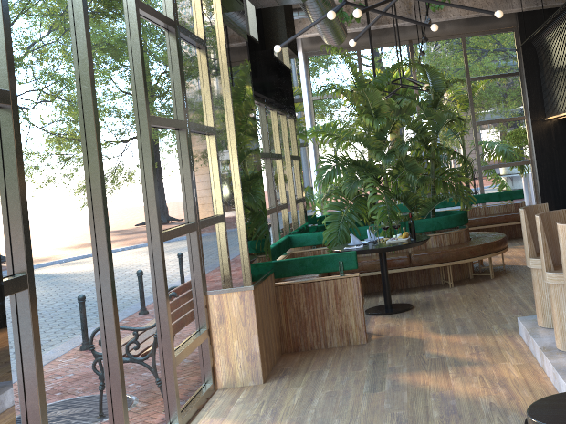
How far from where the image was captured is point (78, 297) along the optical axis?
4.47 m

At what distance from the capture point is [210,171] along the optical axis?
21.9 feet

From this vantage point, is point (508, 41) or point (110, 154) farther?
point (508, 41)

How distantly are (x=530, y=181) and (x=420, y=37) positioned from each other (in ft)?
10.8

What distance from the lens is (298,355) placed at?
297 inches

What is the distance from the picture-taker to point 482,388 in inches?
222

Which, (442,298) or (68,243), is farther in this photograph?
(442,298)

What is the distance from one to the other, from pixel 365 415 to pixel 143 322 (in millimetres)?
1559

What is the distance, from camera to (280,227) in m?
10.7

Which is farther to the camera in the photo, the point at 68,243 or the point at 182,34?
the point at 182,34

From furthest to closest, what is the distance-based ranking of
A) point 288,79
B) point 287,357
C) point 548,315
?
point 288,79, point 287,357, point 548,315

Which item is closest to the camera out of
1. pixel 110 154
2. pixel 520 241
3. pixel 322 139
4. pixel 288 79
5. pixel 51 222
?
pixel 51 222

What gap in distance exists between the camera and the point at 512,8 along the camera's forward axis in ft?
43.6

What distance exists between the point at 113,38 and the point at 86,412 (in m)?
2.30

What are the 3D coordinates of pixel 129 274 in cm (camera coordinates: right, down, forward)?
(-93, 37, 523)

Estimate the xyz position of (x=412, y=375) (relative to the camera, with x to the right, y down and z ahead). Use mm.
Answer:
(991, 1239, 6280)

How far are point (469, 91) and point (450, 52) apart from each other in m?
0.81

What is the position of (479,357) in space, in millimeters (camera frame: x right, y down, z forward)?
(1565, 1161, 6467)

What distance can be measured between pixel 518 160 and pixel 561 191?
38.0 inches

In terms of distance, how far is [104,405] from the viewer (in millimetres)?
4689

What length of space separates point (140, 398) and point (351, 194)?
221 inches

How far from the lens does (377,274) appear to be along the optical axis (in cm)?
1043

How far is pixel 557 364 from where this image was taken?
17.8ft
